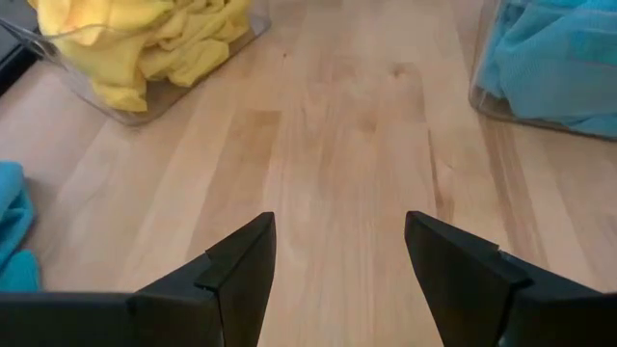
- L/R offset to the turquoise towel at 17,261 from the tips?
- Left by 23.4 cm
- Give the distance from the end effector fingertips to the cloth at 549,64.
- 22.3 cm
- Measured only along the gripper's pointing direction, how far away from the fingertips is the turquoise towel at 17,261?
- 10.2 cm
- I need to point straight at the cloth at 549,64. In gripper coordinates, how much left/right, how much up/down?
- Right by 16.2 cm / up by 5.6 cm
